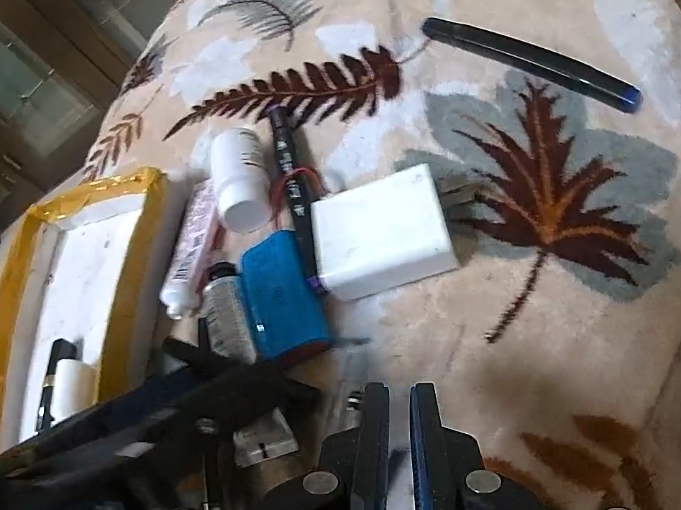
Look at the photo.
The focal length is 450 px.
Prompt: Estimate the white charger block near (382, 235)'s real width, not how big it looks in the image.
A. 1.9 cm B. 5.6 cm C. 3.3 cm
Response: B

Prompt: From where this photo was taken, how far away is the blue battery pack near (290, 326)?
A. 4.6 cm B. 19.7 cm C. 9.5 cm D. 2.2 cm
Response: B

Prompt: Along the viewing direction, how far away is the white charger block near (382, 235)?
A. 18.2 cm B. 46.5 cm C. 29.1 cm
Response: A

